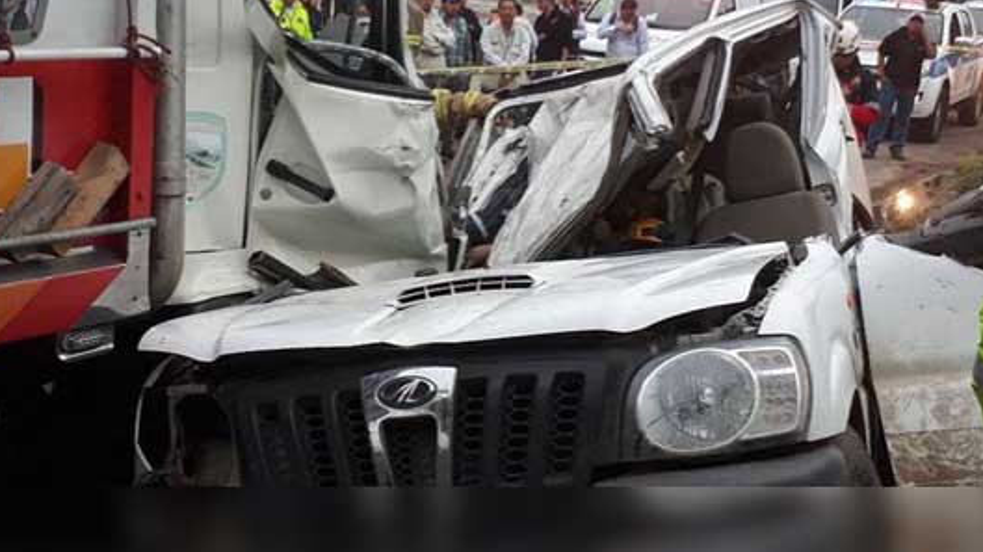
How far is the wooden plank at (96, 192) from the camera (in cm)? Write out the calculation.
Endpoints: (119, 147), (57, 231)
True size ≈ 25.0 cm
Apparent size = √((119 − 57)² + (231 − 147)²) = 104 px
Focal length ≈ 1270 px
Depth = focal length × true size ÷ apparent size = 1270 × 25.0 ÷ 104 = 305.3 cm
